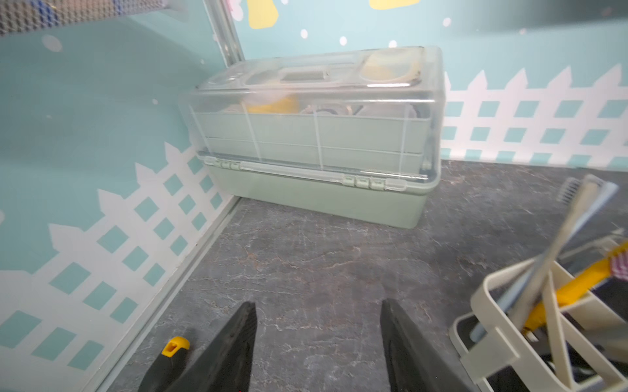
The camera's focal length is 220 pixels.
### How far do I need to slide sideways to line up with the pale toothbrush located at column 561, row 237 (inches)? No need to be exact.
7 right

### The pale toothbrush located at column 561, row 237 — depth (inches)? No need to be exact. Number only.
7

